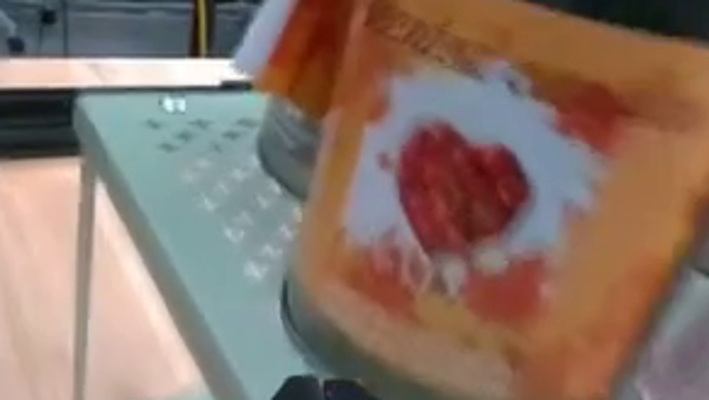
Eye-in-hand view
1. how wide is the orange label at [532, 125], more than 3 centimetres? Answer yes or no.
yes
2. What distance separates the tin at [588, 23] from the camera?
approx. 10 centimetres
